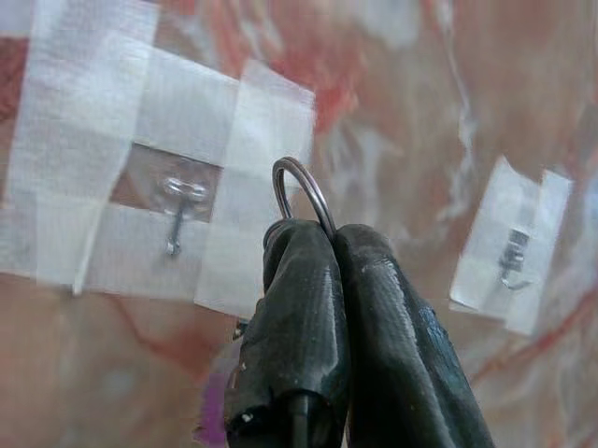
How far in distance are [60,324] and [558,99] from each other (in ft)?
0.99

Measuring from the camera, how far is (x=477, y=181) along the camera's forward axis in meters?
0.23

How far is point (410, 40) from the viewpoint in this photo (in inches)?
7.16

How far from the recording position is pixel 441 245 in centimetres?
22.2

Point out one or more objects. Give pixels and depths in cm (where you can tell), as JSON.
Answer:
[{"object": "metal key ring", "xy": [304, 191]}, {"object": "taped hook", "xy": [179, 208], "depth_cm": 14.8}]

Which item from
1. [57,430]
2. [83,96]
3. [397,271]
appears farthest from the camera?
[57,430]

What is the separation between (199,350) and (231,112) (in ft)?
0.34

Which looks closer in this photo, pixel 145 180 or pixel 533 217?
pixel 145 180

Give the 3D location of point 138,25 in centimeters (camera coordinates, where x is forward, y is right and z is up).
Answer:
(12.8, -5.4, 6.7)

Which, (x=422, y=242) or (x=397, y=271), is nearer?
(x=397, y=271)

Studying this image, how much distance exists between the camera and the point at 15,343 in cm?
13.3

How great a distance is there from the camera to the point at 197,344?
16.5cm

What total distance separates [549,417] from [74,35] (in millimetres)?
425

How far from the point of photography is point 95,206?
0.13 meters

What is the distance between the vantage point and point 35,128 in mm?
122

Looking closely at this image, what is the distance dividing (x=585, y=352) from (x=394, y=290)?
37.0cm

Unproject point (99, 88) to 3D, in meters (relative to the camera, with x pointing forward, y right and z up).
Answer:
(0.127, -0.067, 0.045)

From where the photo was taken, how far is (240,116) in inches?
5.95
